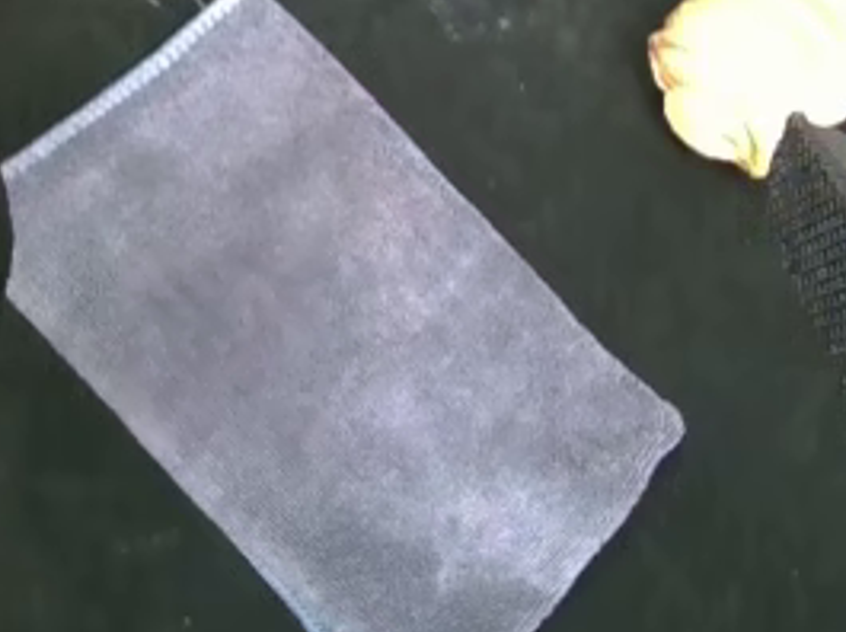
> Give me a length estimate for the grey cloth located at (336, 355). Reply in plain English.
In the real world, the longest dimension of the grey cloth located at (336, 355) is about 178 millimetres.
